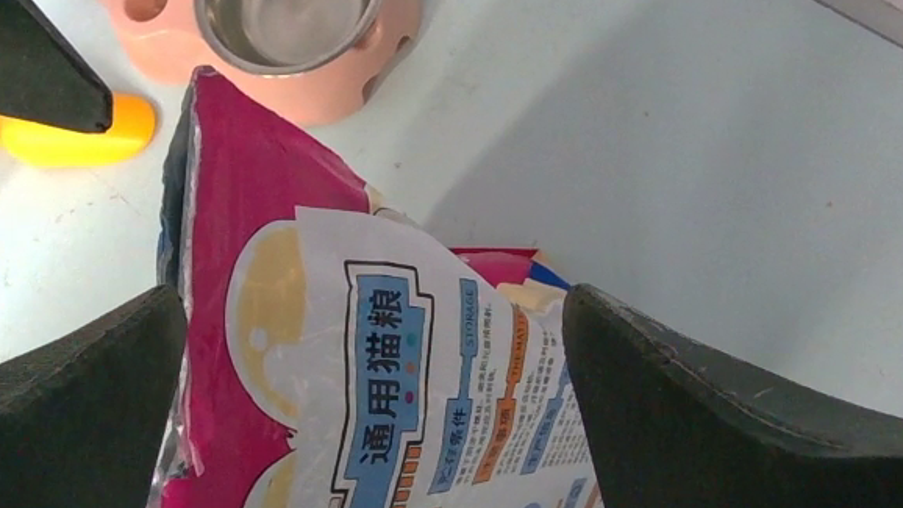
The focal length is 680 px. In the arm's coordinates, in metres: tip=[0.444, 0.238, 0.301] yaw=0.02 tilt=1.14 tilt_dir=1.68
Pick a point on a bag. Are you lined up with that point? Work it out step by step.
Bag: at (408, 435)
Going straight down, the gripper lands at: (409, 320)
Offset right in the picture: about -0.002 m
Offset up in the picture: about -0.033 m
Picture right, in the arm's axes = (cos(yaw), sin(yaw)) = (cos(0.02), sin(0.02)) = (1.000, 0.020)
Picture up, in the arm's axes = (-sin(yaw), cos(yaw)) = (-0.020, 1.000)
Move = offset right * picture right + offset up * picture up = -0.002 * (1.000, 0.020) + (-0.033) * (-0.020, 1.000) = (-0.001, -0.033) m
Goal = tip + move = (0.444, 0.238) + (-0.001, -0.033) = (0.443, 0.205) m
Length of the move = sqrt((-0.001)^2 + (-0.033)^2) = 0.033 m
Lined up (within 0.02 m)? 0.033 >= 0.02, so no
